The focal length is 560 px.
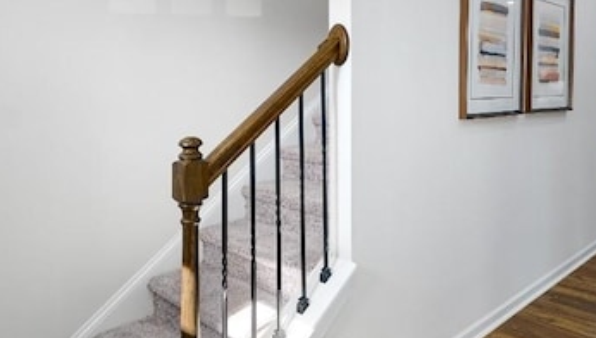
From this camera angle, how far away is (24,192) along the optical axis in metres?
2.44

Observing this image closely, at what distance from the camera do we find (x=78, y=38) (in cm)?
254

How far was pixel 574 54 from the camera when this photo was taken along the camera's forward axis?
353 cm

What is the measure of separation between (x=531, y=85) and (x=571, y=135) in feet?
2.67

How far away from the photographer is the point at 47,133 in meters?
2.48

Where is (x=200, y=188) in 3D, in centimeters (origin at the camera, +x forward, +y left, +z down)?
(168, 27, 6)

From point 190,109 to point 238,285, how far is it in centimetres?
91

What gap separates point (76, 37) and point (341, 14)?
3.85 ft

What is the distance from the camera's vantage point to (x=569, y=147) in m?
3.54

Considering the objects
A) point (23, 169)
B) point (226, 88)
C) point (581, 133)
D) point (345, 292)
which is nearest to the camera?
point (345, 292)

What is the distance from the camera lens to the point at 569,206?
11.7 feet

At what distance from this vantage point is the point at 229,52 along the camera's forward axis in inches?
118

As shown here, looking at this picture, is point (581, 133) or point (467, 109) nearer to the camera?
point (467, 109)

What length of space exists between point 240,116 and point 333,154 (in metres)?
1.08

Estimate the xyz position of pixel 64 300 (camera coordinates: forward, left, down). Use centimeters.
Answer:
(255, 97, 56)

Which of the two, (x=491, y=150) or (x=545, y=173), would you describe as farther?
(x=545, y=173)

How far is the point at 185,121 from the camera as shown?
2866 millimetres

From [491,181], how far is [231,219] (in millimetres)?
1412

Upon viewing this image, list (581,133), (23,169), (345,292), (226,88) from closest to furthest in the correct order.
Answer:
(345,292) → (23,169) → (226,88) → (581,133)

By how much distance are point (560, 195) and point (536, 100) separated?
2.54 feet

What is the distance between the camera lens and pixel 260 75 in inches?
123

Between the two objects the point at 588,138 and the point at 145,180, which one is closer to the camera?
the point at 145,180

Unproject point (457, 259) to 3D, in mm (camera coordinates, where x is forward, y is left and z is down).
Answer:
(2554, -758, 430)
